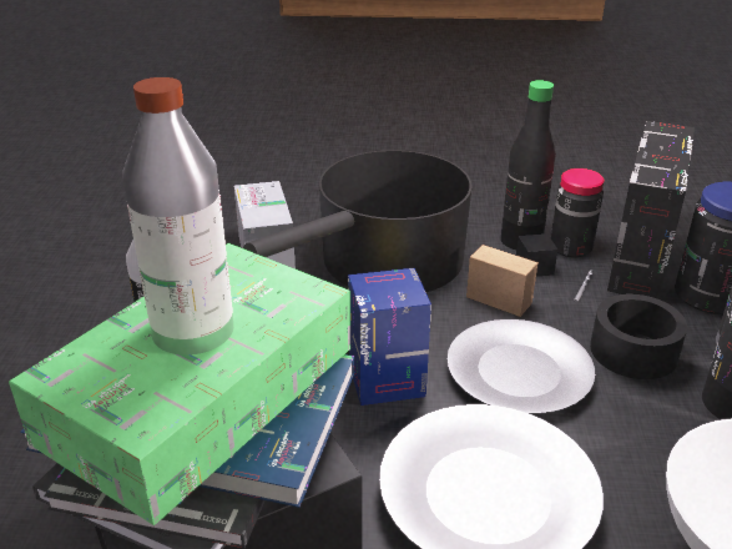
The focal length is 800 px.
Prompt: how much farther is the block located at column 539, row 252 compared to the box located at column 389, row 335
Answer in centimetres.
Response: The camera's distance to the block located at column 539, row 252 is greater than its distance to the box located at column 389, row 335 by 24 centimeters.

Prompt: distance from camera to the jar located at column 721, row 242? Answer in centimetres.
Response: The jar located at column 721, row 242 has a depth from the camera of 95 centimeters.

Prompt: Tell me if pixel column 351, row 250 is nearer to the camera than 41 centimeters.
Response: Nope.

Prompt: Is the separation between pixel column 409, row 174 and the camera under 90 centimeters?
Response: Nope.

